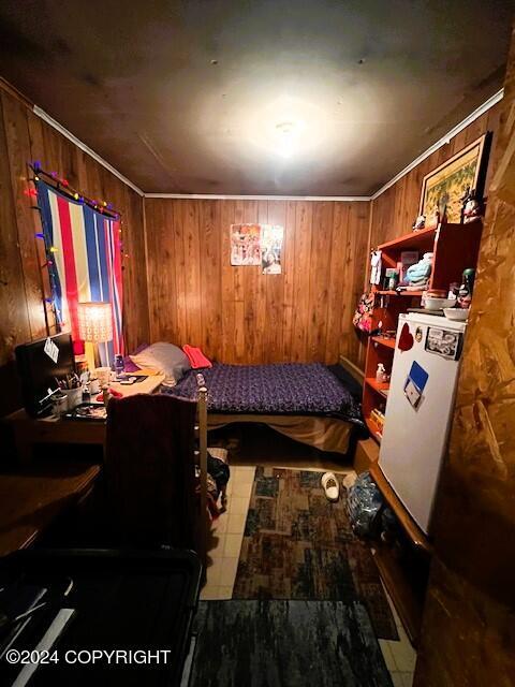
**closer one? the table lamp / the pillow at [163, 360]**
the table lamp

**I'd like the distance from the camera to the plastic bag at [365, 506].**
roughly 1.97 metres

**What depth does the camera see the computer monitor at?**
roughly 1.78 metres

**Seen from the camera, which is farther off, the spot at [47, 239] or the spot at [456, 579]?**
the spot at [47, 239]

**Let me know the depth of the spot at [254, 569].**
roughly 1.79 metres

